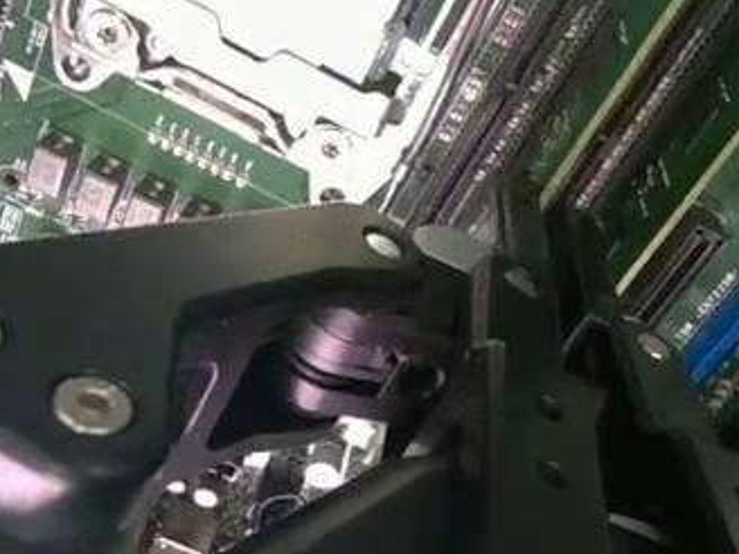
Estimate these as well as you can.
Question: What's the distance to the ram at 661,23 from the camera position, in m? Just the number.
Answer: 0.146

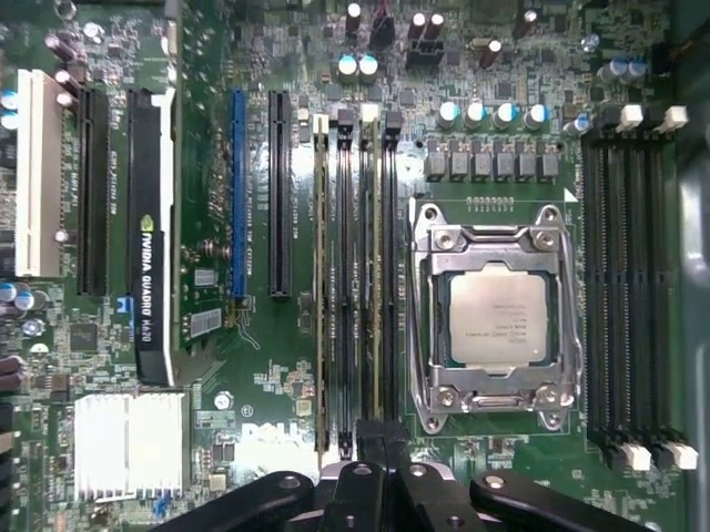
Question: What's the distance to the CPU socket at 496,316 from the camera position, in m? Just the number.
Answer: 0.193

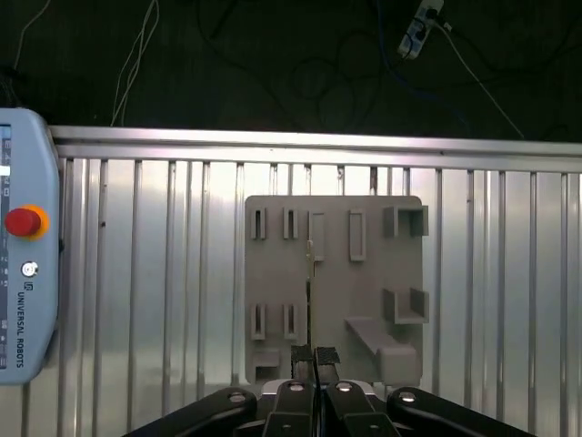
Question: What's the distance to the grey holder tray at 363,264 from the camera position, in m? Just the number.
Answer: 0.420

